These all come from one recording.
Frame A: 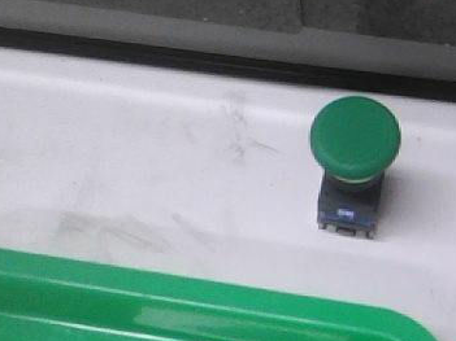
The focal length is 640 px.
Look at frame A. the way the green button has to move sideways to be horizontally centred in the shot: left.
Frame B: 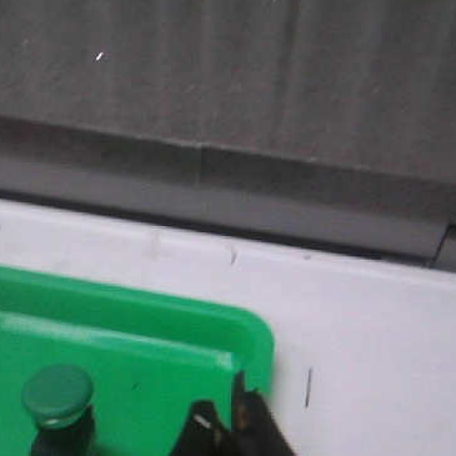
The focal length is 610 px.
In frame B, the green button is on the left.
